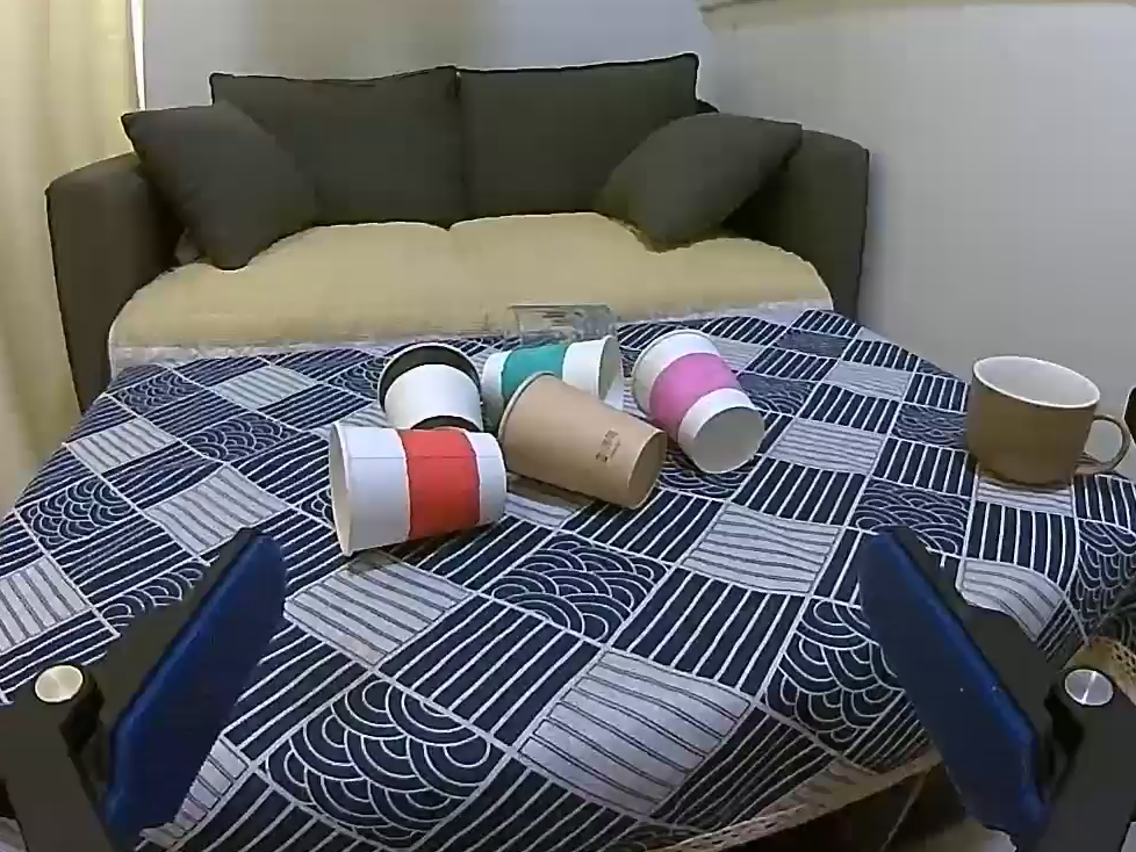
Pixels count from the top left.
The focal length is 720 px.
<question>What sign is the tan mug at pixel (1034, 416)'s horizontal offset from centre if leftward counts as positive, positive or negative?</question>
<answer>negative</answer>
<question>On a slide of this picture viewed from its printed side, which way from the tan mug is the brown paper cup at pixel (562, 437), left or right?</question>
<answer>left</answer>
